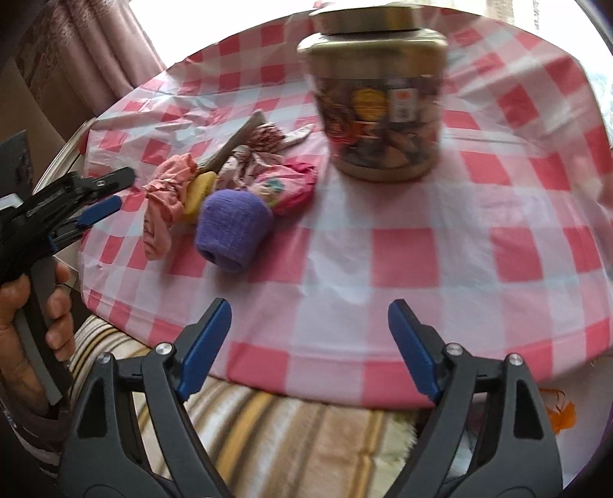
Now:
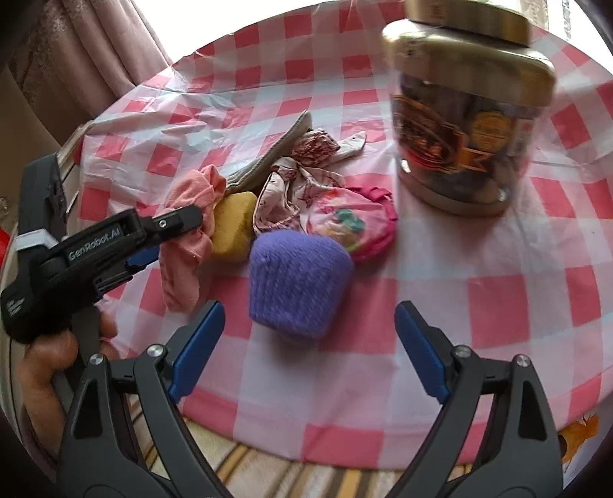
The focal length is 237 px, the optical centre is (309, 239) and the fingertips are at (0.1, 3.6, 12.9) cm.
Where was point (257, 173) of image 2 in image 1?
[220, 158]
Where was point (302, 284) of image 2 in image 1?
[227, 219]
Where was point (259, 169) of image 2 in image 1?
[221, 155]
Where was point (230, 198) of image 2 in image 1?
[199, 177]
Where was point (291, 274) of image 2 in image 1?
[220, 213]
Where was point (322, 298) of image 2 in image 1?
[240, 230]
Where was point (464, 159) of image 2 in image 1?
[356, 130]
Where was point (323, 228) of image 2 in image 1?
[256, 191]
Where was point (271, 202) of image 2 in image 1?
[226, 177]
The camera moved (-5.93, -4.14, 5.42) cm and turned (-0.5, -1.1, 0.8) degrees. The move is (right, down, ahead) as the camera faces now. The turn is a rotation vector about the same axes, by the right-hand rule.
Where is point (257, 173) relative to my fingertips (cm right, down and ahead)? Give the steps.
Same point in image 1: (220, 158)
Lens distortion: too large to triangulate
Estimated depth ≈ 22.5 cm
Right of the camera ≈ -5.2 cm
Down from the camera ≈ -6.6 cm
From the fingertips = (right, down, depth) - fingertips = (-5.2, -6.6, 22.5) - (0.1, 3.6, 12.9) = (-5.3, -10.2, 9.6) cm
Would the fingertips close on that exact spot? no
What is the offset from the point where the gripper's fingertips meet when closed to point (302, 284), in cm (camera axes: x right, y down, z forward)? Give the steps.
Same point in image 1: (227, 219)
Lens distortion: too large to triangulate
Estimated depth ≈ 13.0 cm
Right of the camera = (x - centre x) · depth / focal length = (302 - 309) · 13.0 / 237 = -0.4 cm
Down from the camera = (y - centre y) · depth / focal length = (284 - 239) · 13.0 / 237 = 2.5 cm
From the fingertips = (right, down, depth) - fingertips = (-0.4, 2.5, 13.0) - (0.1, 3.6, 12.9) = (-0.5, -1.1, 0.1) cm
Would the fingertips close on that exact spot? maybe
